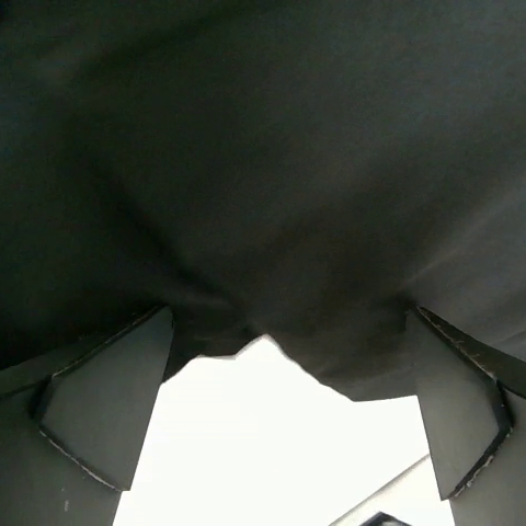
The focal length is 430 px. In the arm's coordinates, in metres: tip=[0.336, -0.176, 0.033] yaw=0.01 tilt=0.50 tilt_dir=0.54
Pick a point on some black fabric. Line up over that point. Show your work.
Black fabric: pixel (292, 170)
Spot straight below the gripper: (277, 302)
Gap right in the image ~ 0.005 m
Gap up in the image ~ 0.052 m
Image right, in the arm's axes = (cos(yaw), sin(yaw)) = (cos(0.01), sin(0.01)) = (1.000, 0.010)
Image up, in the arm's axes = (-sin(yaw), cos(yaw)) = (-0.010, 1.000)
Move = gap right * image right + gap up * image up = 0.005 * (1.000, 0.010) + 0.052 * (-0.010, 1.000) = (0.004, 0.052) m
Goal = tip + move = (0.336, -0.176) + (0.004, 0.052) = (0.340, -0.124) m
Length of the move = sqrt(0.004**2 + 0.052**2) = 0.052 m
Lined up before the move (within 0.02 m)? 0.052 >= 0.02, so no
